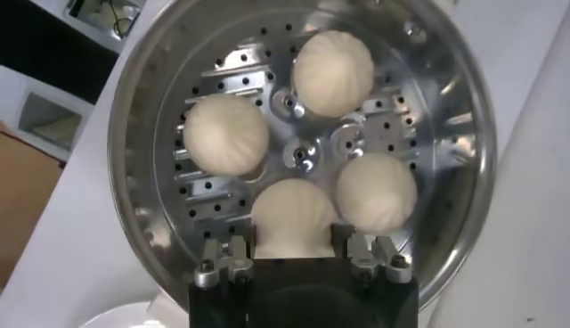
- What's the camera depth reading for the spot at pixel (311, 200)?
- 0.232 m
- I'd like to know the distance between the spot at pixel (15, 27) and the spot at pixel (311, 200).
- 0.839 m
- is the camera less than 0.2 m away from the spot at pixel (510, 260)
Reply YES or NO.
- NO
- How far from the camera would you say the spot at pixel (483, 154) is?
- 0.232 m
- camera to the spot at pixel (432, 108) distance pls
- 0.281 m
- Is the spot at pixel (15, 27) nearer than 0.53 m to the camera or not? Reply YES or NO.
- NO
